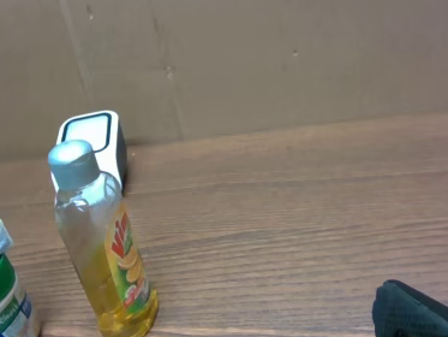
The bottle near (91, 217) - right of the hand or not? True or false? False
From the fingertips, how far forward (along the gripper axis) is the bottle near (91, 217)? 14.9 cm
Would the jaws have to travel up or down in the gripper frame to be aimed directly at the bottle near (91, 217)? Down
